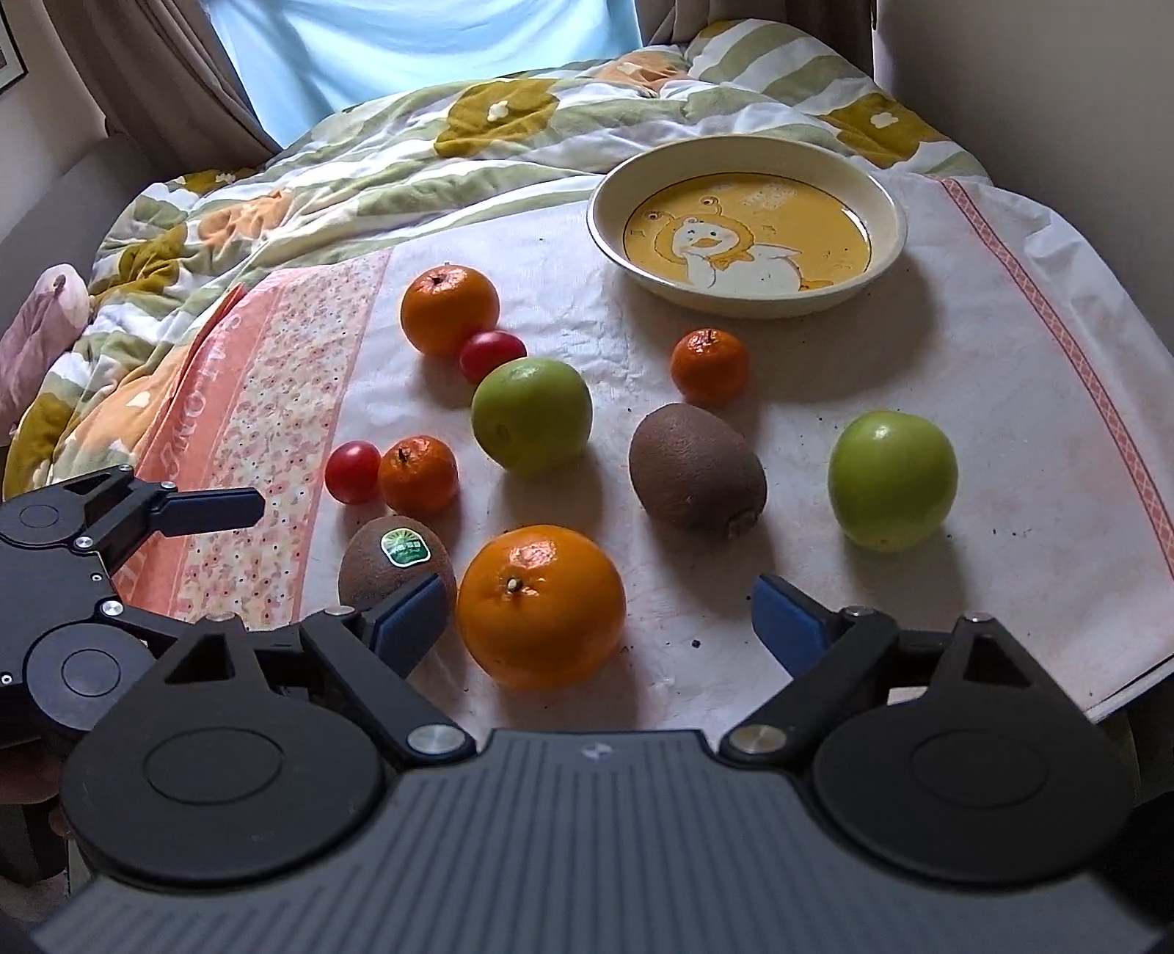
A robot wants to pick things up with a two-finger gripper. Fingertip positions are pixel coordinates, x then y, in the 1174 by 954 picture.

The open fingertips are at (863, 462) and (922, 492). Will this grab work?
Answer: No

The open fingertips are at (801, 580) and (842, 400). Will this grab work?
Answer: No

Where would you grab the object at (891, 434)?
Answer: [[806, 453], [957, 545]]

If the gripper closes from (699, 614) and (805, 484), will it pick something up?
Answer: No

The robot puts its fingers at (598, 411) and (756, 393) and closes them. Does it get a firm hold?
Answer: No

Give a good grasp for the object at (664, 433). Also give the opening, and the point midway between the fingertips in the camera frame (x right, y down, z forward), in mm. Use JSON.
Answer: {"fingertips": [[628, 437], [777, 530]], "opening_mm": 78, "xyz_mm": [44, 13, 226]}

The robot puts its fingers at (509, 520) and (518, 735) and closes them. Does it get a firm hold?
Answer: Yes

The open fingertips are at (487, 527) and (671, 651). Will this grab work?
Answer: Yes

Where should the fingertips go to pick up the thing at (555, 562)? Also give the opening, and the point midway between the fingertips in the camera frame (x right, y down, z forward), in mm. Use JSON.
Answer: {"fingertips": [[464, 687], [627, 544]], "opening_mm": 82, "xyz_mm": [-17, 61, 194]}

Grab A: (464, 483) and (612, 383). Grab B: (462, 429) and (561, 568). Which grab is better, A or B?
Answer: A

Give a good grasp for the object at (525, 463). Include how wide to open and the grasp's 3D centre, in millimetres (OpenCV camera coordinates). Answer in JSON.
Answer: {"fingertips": [[467, 448], [612, 415]], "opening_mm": 69, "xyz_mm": [-25, -8, 247]}

